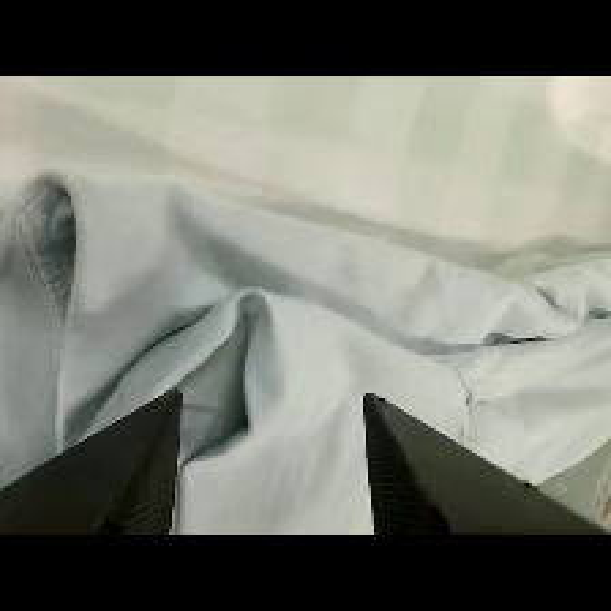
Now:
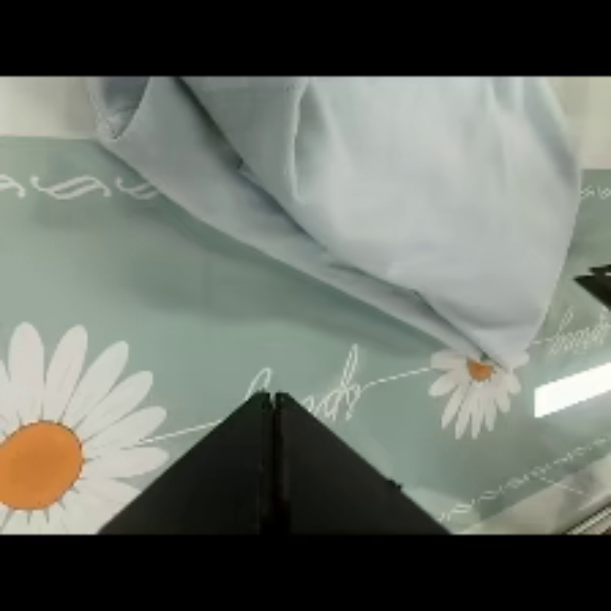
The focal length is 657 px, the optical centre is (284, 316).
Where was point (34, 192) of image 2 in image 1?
out of view
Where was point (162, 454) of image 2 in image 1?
out of view
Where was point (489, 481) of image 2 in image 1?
out of view
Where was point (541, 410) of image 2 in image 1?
out of view
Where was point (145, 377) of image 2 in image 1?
out of view
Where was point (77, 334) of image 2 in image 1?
out of view
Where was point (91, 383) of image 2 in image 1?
out of view
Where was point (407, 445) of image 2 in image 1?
out of view
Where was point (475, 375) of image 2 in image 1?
out of view
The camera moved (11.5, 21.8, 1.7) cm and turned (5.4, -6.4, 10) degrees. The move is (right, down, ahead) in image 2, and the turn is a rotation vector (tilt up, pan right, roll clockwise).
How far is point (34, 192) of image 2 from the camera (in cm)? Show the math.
In image 1: out of view, so can't triangulate
Estimated depth ≈ 24.9 cm
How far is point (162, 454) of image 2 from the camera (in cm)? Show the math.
In image 1: out of view, so can't triangulate
Estimated depth ≈ 30.2 cm
